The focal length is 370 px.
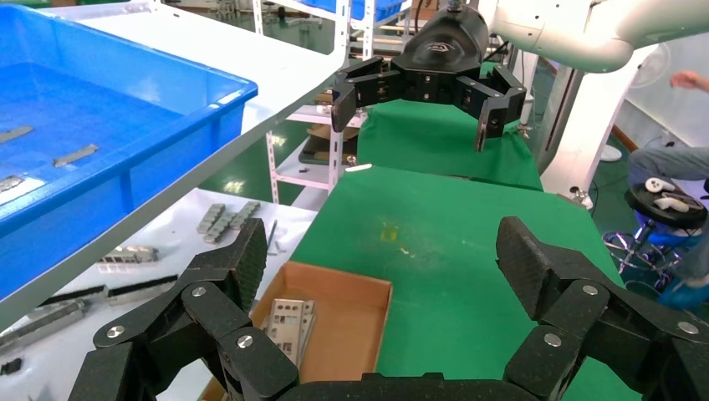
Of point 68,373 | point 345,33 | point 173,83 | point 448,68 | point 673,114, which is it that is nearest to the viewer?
point 448,68

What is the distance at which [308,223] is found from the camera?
3.094 feet

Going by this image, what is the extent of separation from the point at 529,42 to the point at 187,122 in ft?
1.58

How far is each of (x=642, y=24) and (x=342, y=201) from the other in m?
0.58

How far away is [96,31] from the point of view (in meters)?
0.45

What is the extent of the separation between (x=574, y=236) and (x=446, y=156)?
2.376 feet

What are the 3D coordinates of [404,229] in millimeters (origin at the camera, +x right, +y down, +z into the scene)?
(101, 50, 752)

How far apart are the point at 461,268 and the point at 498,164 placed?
82.1 centimetres

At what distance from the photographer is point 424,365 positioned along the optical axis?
1.650ft

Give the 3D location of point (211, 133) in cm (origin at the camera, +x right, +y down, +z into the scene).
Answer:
(-15.3, -7.7, 38.7)

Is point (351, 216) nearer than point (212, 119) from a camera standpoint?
No

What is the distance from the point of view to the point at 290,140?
263.3 cm

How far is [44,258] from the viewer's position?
0.814 feet

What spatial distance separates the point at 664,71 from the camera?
2719 mm

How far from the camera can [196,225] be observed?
35.83 inches

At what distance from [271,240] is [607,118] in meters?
1.58

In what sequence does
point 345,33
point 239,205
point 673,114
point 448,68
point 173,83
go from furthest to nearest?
point 673,114, point 239,205, point 345,33, point 173,83, point 448,68

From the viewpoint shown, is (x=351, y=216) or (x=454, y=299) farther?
(x=351, y=216)

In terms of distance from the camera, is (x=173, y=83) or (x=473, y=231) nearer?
(x=173, y=83)

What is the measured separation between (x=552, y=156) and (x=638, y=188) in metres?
0.40

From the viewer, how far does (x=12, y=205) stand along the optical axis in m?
0.21

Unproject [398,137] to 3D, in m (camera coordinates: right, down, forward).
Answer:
(0.169, -0.266, 1.429)

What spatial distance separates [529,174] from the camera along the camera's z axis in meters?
1.29
